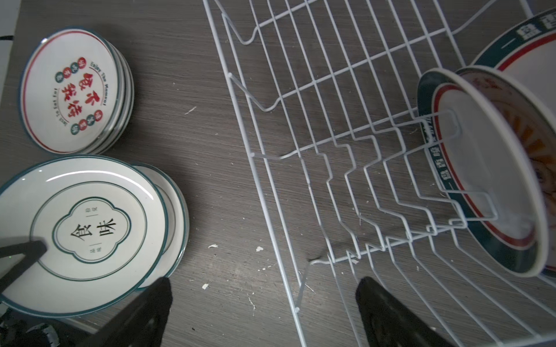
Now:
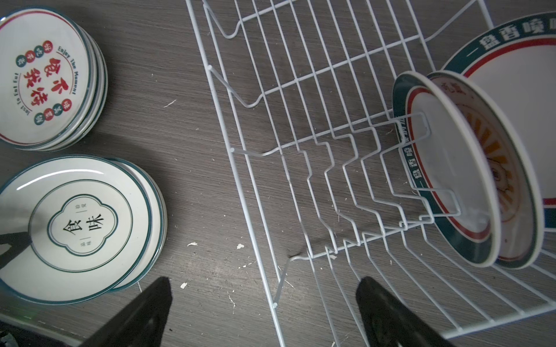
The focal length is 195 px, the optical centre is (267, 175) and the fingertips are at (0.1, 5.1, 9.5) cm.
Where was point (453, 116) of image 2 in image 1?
[490, 115]
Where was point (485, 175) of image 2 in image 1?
[527, 175]
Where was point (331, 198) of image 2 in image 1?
[352, 201]
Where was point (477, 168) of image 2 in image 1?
[517, 167]
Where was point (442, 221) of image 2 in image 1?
[476, 226]
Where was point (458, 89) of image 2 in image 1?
[493, 84]
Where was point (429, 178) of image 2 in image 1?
[460, 180]
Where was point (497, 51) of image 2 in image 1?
[537, 40]
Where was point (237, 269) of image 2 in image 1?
[257, 271]
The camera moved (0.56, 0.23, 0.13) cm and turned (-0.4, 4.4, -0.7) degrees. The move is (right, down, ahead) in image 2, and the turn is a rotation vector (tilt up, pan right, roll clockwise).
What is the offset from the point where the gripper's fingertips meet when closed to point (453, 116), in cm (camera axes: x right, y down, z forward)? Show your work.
Match in image 1: (490, 115)
Lens distortion: small
With the camera's turn undone = (490, 115) rotated by (0.4, -4.4, 0.7) degrees = (459, 121)
Shift in x = 459 - 453 = 6 px, too small to triangulate
Estimated depth ≈ 13.3 cm
Right of the camera ≈ 12.8 cm
Down from the camera ≈ -3.8 cm
From the fingertips = (right, down, depth) - fingertips = (12.8, -3.8, 13.3) - (0.1, 5.1, 9.5) = (12.7, -8.9, 3.8) cm
Would closing now pinch that exact spot? no
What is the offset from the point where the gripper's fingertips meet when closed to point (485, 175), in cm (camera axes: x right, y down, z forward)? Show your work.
Match in image 1: (527, 175)
Lens distortion: small
With the camera's turn undone = (527, 175) rotated by (0.4, -4.4, 0.7) degrees = (489, 177)
Shift in x = 489 - 485 = 4 px, too small to triangulate
Estimated depth ≈ 12.3 cm
Right of the camera = (x - centre x) · depth / focal length = (485 - 267) · 12.3 / 195 = 13.8 cm
Down from the camera = (y - centre y) · depth / focal length = (175 - 175) · 12.3 / 195 = 0.0 cm
From the fingertips = (right, down, depth) - fingertips = (13.8, 0.0, 12.3) - (0.1, 5.1, 9.5) = (13.7, -5.1, 2.8) cm
Would closing now pinch that exact spot? no
